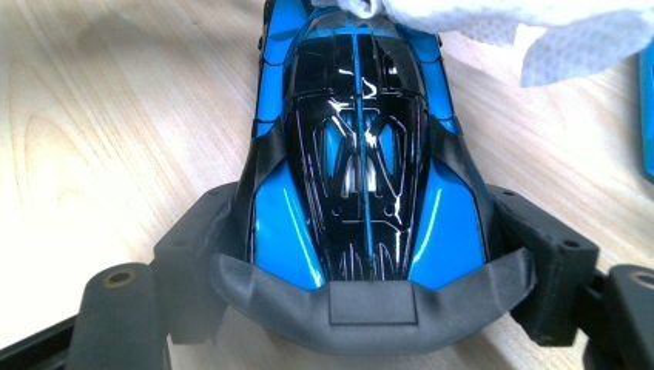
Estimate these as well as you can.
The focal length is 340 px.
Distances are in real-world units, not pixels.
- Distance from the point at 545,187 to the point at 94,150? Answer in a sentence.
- I'd say 164 millimetres.
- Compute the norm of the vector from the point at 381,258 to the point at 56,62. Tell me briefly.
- 172 millimetres or so.
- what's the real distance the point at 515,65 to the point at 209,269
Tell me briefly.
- Roughly 151 millimetres in a straight line.
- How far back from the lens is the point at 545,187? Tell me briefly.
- 115 millimetres or so.
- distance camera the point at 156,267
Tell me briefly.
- Approximately 63 millimetres.
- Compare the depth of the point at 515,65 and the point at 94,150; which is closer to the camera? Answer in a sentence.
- The point at 94,150 is nearer.
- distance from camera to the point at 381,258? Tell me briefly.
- Around 74 millimetres.
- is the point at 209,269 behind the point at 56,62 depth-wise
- no
